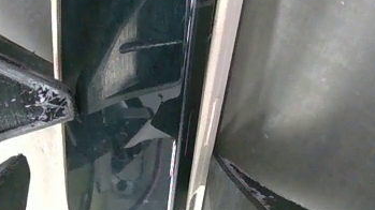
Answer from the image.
tool tip to the case seen at (226, 8) (m):
0.066
